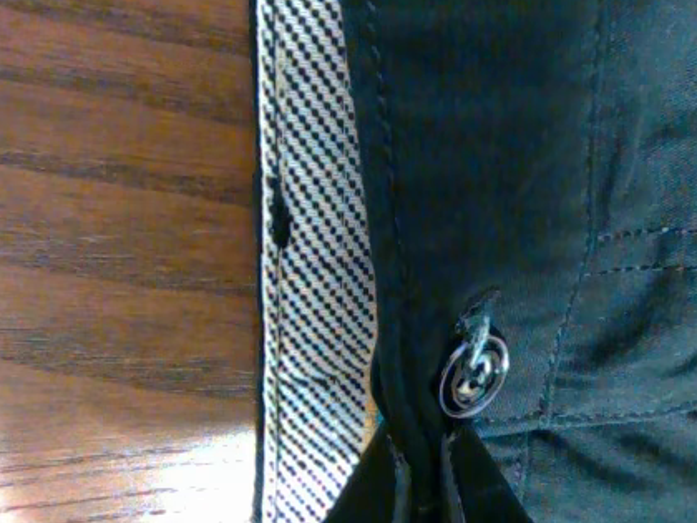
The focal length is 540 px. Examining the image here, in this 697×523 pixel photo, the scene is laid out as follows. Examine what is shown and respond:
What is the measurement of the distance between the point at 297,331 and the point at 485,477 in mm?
39

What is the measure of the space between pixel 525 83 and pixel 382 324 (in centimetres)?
4.8

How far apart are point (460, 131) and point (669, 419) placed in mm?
94

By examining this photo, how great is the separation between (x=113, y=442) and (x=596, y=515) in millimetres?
107

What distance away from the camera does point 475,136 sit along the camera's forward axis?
0.293 feet

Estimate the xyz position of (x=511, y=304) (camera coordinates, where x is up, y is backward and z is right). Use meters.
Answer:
(-0.008, -0.100, 0.031)

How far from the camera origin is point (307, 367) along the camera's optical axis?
0.094 metres

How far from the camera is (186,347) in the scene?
8.9 centimetres

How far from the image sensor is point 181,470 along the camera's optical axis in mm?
95

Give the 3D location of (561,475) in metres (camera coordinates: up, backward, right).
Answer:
(-0.048, -0.116, 0.048)

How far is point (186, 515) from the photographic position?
0.321ft

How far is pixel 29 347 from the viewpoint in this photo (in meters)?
0.084

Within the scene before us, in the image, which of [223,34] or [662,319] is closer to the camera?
[223,34]

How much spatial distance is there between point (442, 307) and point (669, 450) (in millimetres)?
84

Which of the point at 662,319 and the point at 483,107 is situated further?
the point at 662,319

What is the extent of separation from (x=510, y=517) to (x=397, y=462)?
0.020 metres

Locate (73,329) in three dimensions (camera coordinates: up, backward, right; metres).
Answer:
(-0.010, -0.085, -0.039)

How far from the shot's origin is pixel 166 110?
0.078 meters

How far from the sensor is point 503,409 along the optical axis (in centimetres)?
10.5

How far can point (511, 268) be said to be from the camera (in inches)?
3.87
